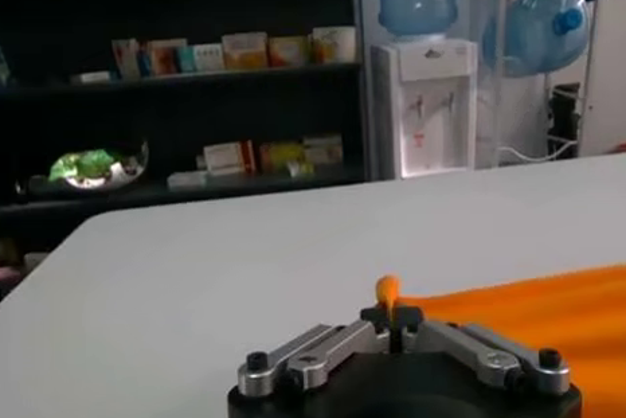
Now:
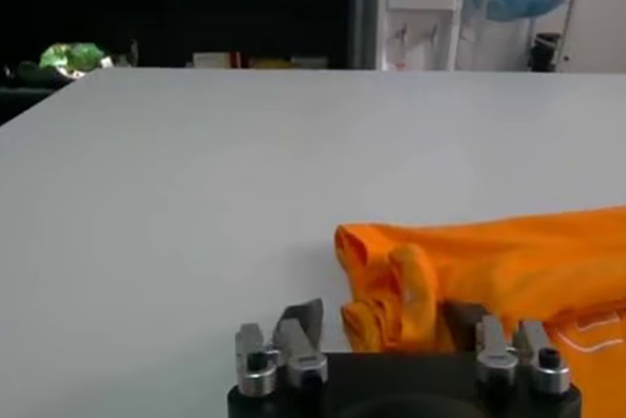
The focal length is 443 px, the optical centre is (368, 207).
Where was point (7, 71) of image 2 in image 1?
[18, 188]
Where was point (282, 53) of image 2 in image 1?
[294, 136]
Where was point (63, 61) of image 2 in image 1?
[73, 171]
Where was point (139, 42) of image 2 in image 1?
[149, 141]
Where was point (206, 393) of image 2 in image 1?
out of view
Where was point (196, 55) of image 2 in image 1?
[207, 149]
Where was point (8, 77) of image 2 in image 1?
[19, 193]
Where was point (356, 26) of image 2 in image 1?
[368, 101]
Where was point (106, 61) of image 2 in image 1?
[116, 166]
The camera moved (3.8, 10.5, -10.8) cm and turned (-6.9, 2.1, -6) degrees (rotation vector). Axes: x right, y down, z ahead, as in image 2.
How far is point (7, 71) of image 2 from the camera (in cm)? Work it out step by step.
In image 1: (18, 188)
Lens distortion: small
With the camera's turn undone = (18, 188) rotated by (6.9, -2.1, 6) degrees = (-9, 93)
Parallax in y = 93 − 71 = 22 px
Pixels from centre = 93 − 207 = -114 px
Depth = (focal length × move down − pixels from centre × move ahead) / parallax = (443 × 10.5 − (-114) × (-10.8)) / 22 = (4651.5 − 1231.2) / 22 = 3420.3 / 22 = 155.5 cm
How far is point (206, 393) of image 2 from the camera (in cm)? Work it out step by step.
In image 1: out of view, so can't triangulate
Depth ≈ 18.9 cm
